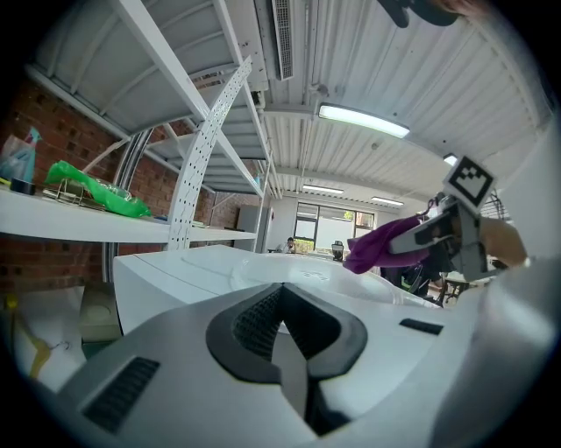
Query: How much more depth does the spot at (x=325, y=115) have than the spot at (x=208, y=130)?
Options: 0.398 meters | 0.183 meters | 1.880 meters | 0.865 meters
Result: 0.865 meters
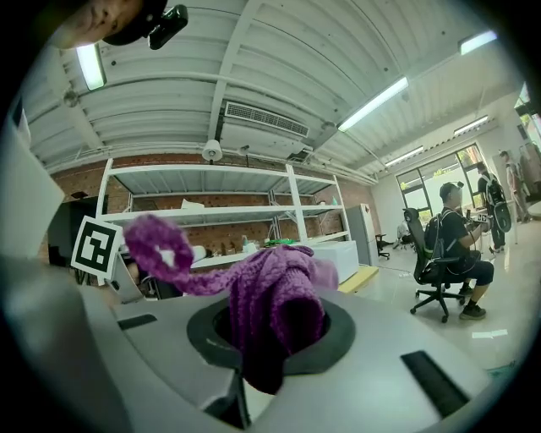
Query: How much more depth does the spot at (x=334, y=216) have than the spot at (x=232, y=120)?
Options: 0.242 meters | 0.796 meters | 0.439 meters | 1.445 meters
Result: 1.445 meters
